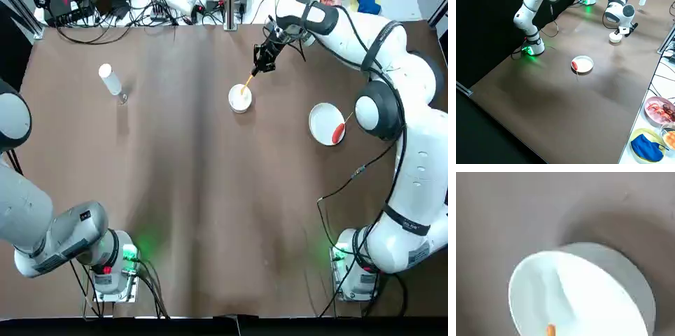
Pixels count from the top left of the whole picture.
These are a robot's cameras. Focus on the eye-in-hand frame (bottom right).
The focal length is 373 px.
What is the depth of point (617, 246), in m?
0.275
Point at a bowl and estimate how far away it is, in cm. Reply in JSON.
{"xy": [582, 316], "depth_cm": 31.5}
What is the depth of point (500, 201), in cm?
31.9
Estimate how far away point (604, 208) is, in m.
0.267
